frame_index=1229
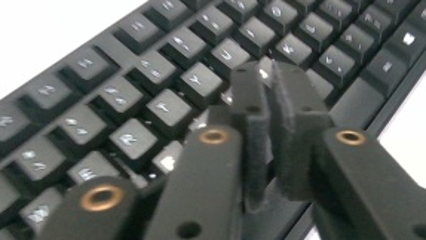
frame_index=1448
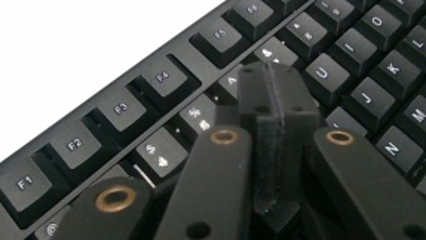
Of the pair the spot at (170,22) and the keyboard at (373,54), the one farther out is the spot at (170,22).
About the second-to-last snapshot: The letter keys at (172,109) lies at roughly 0.135 metres from the camera.
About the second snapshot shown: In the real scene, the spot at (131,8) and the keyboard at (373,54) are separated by 0.114 metres, point to point.
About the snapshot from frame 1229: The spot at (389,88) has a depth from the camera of 0.141 metres.
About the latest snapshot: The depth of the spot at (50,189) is 0.106 metres.
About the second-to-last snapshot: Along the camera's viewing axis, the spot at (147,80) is 0.141 metres out.
